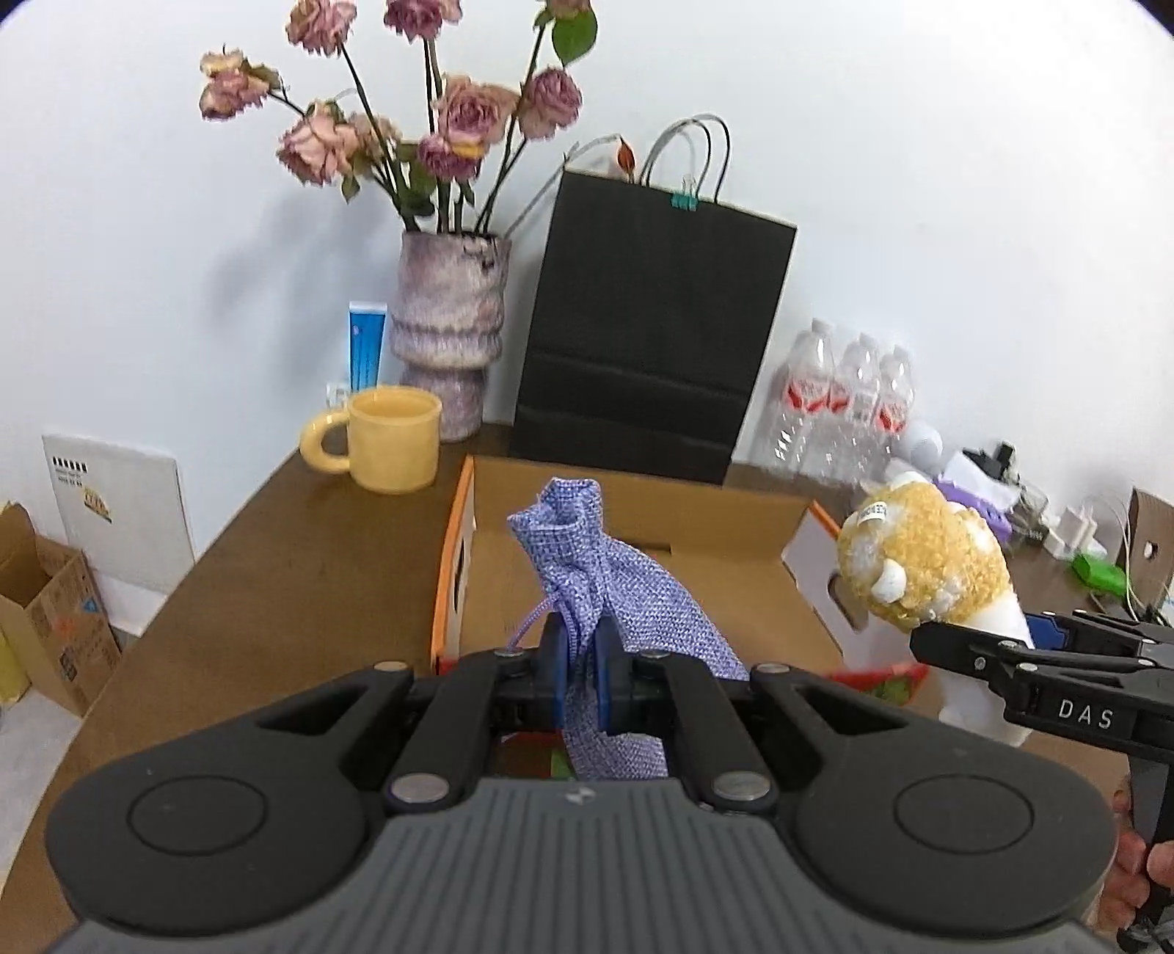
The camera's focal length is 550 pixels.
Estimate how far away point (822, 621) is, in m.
0.449
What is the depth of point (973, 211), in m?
0.578
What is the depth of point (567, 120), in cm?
42.6
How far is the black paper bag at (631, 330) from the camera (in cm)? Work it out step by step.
Real span ≈ 25.0 cm
Endpoints: (534, 310), (762, 357)
Apparent span = √((762 − 534)² + (357 − 310)²) = 233 px
Distance = focal length × real span ÷ apparent span = 550 × 25.0 ÷ 233 = 59.0 cm
